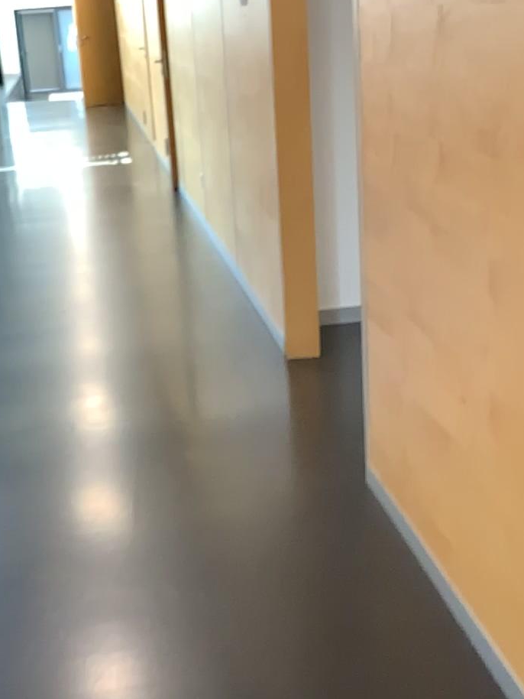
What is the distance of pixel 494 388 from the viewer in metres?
2.61

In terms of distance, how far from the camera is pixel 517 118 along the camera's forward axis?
2.33m

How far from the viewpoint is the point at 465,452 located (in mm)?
2845

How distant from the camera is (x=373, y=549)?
3.62 m

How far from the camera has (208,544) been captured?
3.72 m

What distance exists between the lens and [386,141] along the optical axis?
10.4ft

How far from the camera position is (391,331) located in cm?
328

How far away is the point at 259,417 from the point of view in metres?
4.84

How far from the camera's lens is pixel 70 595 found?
11.2 ft
